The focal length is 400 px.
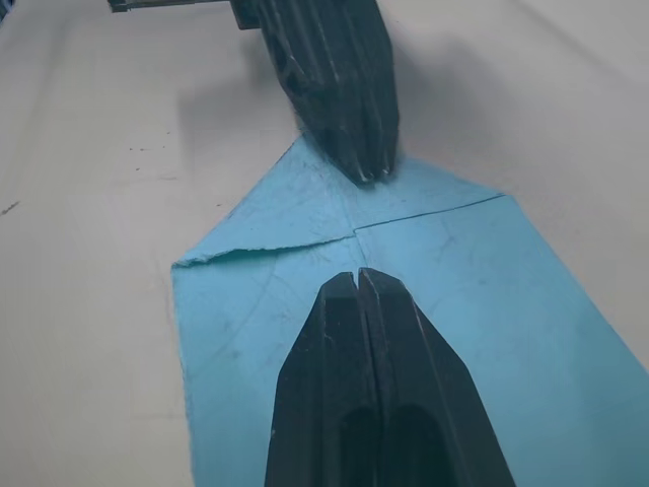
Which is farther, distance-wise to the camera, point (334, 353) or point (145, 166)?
point (145, 166)

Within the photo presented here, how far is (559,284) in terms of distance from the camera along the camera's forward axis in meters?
0.10

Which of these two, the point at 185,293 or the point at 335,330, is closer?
the point at 335,330

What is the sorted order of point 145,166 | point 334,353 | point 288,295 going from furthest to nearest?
point 145,166 → point 288,295 → point 334,353

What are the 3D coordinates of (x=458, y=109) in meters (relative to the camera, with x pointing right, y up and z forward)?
(0.051, 0.050, 0.151)

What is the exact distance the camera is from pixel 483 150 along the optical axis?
139 millimetres

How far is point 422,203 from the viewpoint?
119mm

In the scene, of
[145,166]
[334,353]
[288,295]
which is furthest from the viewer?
[145,166]

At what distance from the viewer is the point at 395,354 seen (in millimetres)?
65

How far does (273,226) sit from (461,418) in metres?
0.07

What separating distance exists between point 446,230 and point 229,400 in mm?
72

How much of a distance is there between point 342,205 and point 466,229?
3.7 centimetres

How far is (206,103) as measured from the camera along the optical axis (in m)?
0.16

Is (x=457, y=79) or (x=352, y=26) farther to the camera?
(x=457, y=79)

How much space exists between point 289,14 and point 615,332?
0.12 meters

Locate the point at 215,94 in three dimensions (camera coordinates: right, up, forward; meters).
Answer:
(-0.045, 0.060, 0.164)

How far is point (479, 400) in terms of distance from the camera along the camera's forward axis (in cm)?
6.1

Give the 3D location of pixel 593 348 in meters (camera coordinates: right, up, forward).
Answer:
(0.064, -0.026, 0.093)

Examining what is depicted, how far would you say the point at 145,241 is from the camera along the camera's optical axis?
0.12 meters

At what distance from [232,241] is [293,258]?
0.02 m

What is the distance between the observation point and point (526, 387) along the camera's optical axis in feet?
0.29

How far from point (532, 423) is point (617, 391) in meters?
0.02

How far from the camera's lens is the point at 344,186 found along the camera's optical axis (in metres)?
0.12
